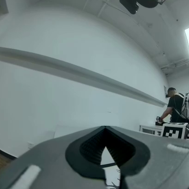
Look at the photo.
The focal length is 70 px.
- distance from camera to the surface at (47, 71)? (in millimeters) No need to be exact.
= 803
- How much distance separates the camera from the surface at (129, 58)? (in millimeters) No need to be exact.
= 1264
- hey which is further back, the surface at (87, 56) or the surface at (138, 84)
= surface at (138, 84)
